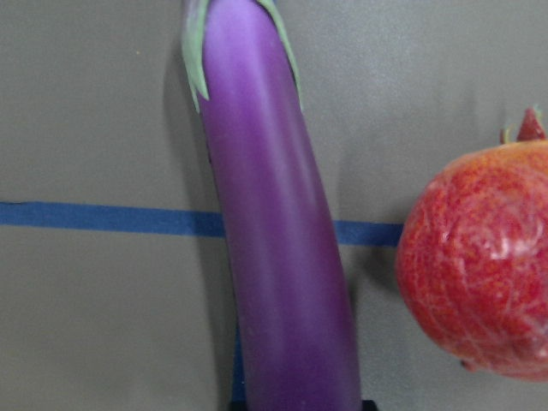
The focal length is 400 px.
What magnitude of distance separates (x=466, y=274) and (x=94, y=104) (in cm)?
14.7

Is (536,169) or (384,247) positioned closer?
(536,169)

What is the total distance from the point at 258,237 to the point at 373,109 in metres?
0.08

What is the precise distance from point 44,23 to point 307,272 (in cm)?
14.3

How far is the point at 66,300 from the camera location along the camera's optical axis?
0.508ft

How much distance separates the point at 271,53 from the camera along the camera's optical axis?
0.14 meters

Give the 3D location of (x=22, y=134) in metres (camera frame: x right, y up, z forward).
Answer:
(-0.099, 0.029, 0.156)

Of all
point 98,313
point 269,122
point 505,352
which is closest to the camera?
point 505,352

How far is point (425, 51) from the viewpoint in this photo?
173 millimetres

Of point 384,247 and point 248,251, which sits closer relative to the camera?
point 248,251

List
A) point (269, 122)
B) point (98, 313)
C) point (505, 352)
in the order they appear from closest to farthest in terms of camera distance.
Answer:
point (505, 352), point (269, 122), point (98, 313)

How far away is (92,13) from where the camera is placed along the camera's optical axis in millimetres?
161

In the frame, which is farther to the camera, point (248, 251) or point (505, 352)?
point (248, 251)

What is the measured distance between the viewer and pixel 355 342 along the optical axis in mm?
140

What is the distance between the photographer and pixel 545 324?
10.1cm

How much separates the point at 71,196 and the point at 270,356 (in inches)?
3.88

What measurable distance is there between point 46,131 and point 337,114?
11.8 cm

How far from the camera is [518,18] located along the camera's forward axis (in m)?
0.18

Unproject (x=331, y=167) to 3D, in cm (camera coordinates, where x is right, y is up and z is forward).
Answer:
(2.4, 1.7, 16.6)

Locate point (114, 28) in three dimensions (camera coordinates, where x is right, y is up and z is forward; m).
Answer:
(-0.065, 0.073, 0.161)

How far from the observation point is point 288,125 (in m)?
0.14

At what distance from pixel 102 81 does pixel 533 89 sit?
18.6 cm

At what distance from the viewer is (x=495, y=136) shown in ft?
0.57
